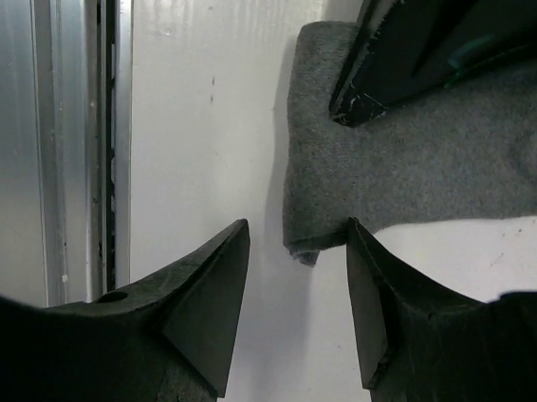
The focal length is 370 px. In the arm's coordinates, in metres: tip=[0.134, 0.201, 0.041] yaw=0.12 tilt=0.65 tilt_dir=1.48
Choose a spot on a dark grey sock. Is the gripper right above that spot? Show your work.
Dark grey sock: at (507, 144)
Spot straight below the gripper: (290, 210)
Offset right in the picture ≈ 0.114 m
Offset up in the picture ≈ 0.027 m
Picture right, in the arm's axes = (cos(yaw), sin(yaw)) = (cos(0.12), sin(0.12)) = (0.993, 0.120)
Picture up, in the arm's axes = (-sin(yaw), cos(yaw)) = (-0.120, 0.993)
Move = offset right * picture right + offset up * picture up = 0.114 * (0.993, 0.120) + 0.027 * (-0.120, 0.993) = (0.110, 0.040) m
Goal = tip + move = (0.134, 0.201) + (0.110, 0.040) = (0.244, 0.241) m
Distance to move = sqrt(0.110^2 + 0.040^2) = 0.117 m
Lined up (within 0.02 m)? 0.117 >= 0.02, so no
